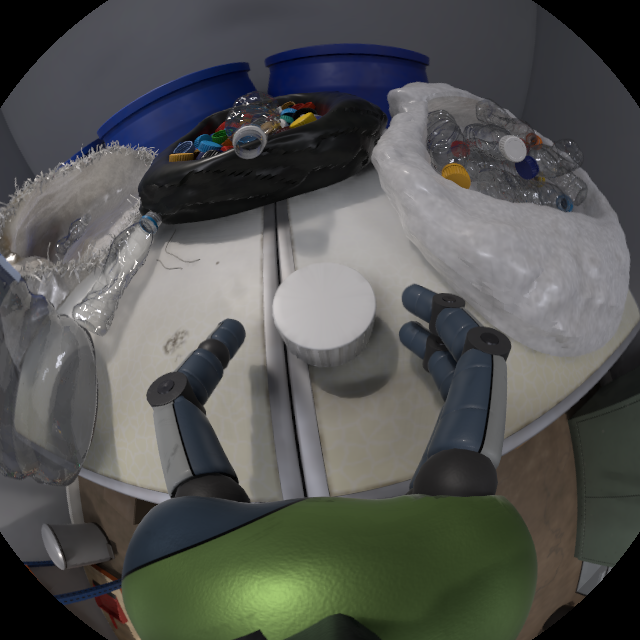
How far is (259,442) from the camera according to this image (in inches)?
4.81

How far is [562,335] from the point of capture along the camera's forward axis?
109 mm

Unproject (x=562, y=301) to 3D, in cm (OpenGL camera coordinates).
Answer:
(18.2, 1.4, -10.4)

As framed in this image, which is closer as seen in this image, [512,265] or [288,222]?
[512,265]

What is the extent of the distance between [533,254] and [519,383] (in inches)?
3.70

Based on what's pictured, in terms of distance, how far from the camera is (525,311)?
0.117 meters

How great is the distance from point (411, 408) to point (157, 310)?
22.4 cm

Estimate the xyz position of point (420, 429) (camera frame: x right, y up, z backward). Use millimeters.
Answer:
(59, -65, -117)

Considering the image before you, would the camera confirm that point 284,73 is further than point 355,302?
Yes

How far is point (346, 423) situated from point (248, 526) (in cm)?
10.6

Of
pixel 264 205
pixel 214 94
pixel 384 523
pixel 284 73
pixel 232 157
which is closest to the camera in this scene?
pixel 384 523

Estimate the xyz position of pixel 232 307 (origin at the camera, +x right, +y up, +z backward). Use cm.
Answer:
(-6.8, 1.0, -17.2)

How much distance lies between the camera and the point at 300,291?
0.136 m

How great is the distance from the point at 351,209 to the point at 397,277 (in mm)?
99

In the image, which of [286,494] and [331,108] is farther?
[331,108]

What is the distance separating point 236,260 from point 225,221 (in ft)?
0.249

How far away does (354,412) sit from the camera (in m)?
0.127

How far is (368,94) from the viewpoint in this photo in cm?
37.6

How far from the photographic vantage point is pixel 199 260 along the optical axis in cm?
20.6

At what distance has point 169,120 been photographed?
322 millimetres

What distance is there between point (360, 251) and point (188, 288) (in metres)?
0.158

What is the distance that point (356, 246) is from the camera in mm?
192

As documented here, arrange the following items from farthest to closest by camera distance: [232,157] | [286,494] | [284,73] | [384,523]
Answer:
[284,73], [232,157], [286,494], [384,523]
